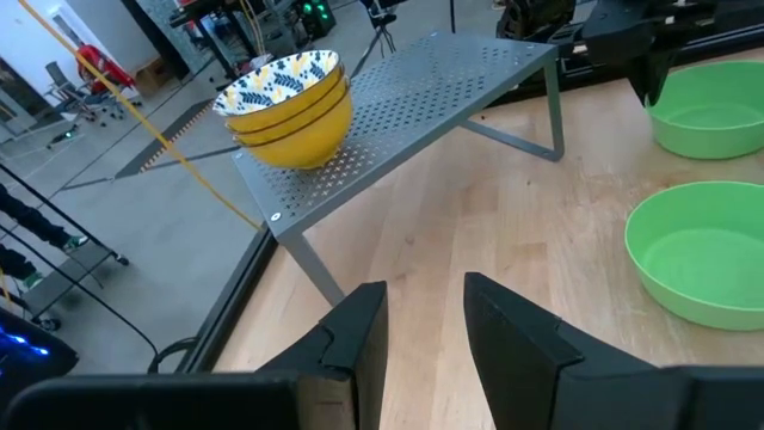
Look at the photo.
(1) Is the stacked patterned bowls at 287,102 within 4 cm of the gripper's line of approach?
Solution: Nope
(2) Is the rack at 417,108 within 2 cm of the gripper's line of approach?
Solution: Nope
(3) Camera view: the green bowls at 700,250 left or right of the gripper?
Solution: Right
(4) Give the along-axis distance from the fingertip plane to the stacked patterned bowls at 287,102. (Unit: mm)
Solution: 210 mm
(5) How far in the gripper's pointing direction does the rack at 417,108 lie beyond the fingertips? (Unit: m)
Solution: 0.292 m
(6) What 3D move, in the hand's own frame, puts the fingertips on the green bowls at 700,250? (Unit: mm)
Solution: Right: 241 mm, down: 72 mm, forward: 183 mm
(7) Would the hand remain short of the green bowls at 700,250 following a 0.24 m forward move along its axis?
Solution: Nope
